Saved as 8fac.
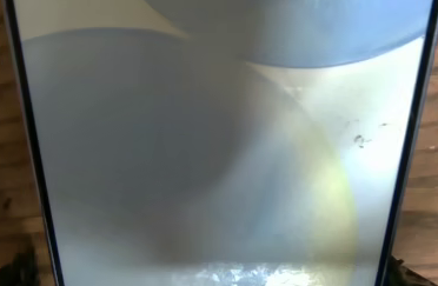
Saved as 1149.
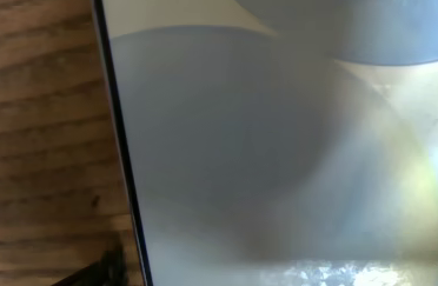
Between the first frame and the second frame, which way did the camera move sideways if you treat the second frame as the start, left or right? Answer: Right.
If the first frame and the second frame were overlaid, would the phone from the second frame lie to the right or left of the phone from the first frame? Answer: Right.
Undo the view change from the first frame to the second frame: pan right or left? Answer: Right.
